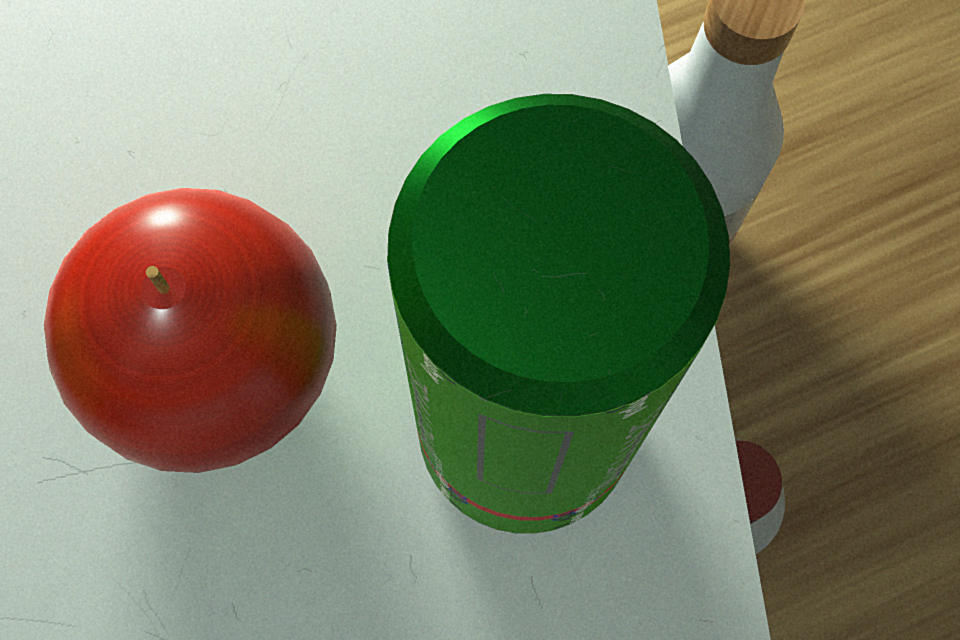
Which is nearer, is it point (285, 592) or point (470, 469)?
point (470, 469)

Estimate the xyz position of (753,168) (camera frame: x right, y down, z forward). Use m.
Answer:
(0.104, -0.058, 0.484)

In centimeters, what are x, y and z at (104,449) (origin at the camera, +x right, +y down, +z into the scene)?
(-9.4, 3.2, 31.8)

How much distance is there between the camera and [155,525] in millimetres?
312

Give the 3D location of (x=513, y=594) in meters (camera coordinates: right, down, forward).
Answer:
(0.008, 0.067, 0.308)

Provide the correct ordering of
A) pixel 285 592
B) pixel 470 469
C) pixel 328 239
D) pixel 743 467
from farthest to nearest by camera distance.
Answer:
pixel 743 467 > pixel 328 239 > pixel 285 592 > pixel 470 469

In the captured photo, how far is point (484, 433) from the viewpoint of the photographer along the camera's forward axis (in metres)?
0.211

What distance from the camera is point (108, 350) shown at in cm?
26.6

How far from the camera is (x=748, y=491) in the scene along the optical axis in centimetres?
46.6

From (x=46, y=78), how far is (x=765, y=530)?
307 mm

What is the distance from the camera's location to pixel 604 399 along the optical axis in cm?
18.8

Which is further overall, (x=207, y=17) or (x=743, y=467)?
(x=743, y=467)

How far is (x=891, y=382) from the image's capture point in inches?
24.09

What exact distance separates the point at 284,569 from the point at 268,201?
0.097m

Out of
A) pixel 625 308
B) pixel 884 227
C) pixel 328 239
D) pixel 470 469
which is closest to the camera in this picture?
pixel 625 308

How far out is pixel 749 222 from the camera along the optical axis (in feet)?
2.087

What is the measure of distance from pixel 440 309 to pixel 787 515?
0.440m

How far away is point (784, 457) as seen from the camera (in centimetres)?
60.0

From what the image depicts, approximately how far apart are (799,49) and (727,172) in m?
0.217

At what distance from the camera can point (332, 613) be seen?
1.005ft

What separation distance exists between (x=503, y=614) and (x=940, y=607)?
0.347 m

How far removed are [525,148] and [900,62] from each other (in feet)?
1.720
